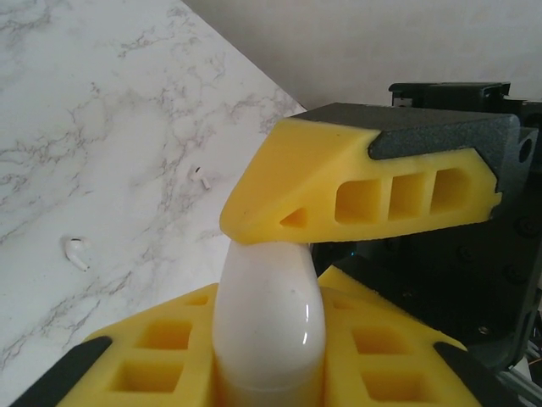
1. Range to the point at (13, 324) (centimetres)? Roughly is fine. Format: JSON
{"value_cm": 27}
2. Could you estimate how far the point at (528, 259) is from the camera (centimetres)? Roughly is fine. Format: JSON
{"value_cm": 9}
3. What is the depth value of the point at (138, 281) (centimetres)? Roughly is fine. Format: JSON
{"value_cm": 34}
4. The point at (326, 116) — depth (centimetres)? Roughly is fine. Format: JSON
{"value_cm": 8}
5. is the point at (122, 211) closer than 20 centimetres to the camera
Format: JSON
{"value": false}
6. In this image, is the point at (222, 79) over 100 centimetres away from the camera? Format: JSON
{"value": false}
